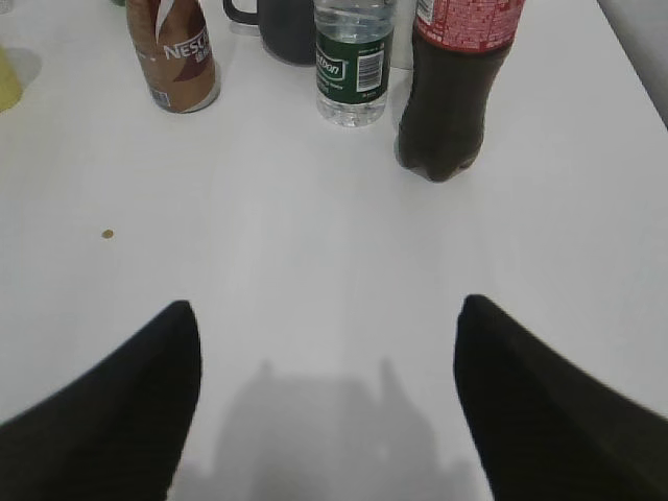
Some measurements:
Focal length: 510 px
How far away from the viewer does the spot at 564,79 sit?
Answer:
44.1 cm
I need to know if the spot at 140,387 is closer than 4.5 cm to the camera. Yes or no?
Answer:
No
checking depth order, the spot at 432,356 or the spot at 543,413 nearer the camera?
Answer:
The spot at 543,413
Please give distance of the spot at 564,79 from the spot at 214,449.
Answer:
39.5 cm
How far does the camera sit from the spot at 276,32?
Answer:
43.4 cm
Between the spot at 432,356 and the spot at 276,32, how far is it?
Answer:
29.9 cm
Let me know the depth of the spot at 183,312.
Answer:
11.0 cm
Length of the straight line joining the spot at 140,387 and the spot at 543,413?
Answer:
6.5 cm
